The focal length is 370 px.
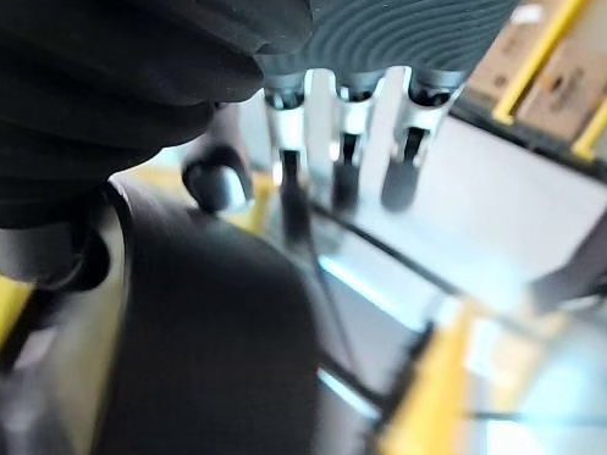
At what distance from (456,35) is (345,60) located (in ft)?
0.08

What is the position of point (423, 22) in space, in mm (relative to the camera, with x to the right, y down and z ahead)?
(24, -41, 73)

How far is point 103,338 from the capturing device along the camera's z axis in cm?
11.1

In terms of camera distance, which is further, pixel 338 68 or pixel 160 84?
pixel 338 68

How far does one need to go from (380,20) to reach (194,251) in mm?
68

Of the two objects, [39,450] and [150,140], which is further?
[39,450]

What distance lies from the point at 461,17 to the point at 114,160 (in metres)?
0.07

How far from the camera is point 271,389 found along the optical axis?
95 mm

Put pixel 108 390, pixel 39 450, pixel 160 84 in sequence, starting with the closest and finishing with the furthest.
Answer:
pixel 160 84
pixel 108 390
pixel 39 450

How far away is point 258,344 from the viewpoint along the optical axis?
0.316ft

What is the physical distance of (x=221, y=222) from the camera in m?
0.11

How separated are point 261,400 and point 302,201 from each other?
77 mm

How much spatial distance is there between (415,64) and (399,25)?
0.01 m

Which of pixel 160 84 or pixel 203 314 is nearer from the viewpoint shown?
pixel 160 84

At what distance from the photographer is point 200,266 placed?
9.4 centimetres

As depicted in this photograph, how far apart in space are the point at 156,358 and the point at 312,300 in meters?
0.05

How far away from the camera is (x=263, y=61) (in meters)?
0.09

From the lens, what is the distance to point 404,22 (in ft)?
0.24

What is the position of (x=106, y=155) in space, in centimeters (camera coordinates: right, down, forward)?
(-3.8, -1.4, 6.9)

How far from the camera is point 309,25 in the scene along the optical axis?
6.3 cm

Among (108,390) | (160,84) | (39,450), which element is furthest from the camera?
(39,450)

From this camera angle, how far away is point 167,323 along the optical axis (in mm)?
86

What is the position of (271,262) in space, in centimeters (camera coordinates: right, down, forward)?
(-0.9, 1.0, 10.6)
